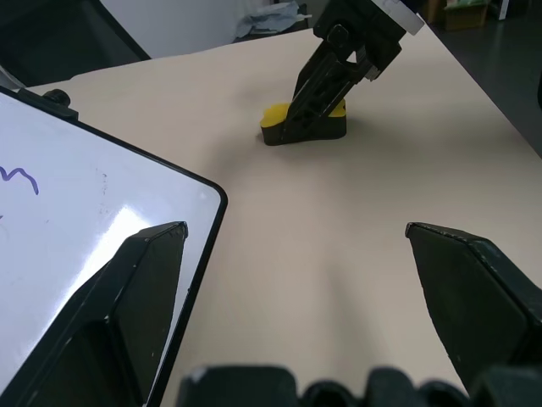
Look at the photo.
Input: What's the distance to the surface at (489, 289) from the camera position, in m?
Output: About 0.065 m.
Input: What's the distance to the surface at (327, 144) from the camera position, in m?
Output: About 0.298 m.
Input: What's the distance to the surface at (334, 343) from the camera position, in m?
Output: About 0.168 m.
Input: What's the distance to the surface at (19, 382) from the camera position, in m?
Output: About 0.051 m.
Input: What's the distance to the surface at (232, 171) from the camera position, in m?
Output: About 0.299 m.
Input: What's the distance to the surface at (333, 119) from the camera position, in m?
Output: About 0.278 m.
